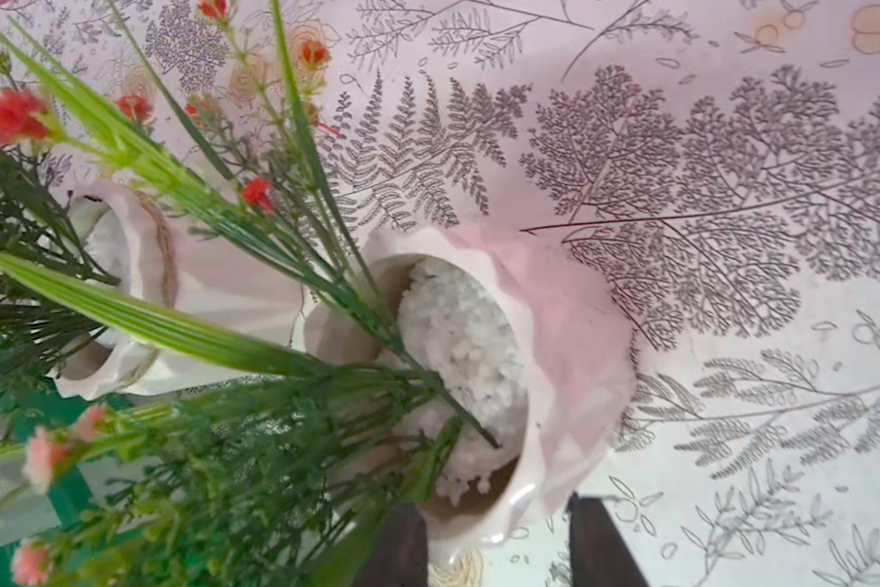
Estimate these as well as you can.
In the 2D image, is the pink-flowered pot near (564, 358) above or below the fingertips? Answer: above
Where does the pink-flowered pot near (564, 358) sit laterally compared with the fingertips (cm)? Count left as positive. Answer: -1.8
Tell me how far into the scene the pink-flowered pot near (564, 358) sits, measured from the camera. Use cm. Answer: 14.3
